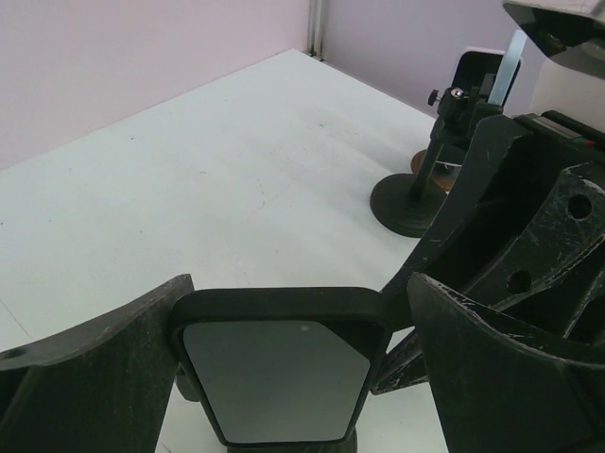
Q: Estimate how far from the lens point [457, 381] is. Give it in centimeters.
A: 9.6 cm.
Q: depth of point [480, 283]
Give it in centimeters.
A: 13.7 cm, roughly.
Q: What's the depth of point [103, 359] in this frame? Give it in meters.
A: Point [103, 359] sits about 0.084 m away.
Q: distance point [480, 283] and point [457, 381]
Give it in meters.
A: Somewhere around 0.052 m.
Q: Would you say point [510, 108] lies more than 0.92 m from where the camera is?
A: nope
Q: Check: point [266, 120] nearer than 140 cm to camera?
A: yep
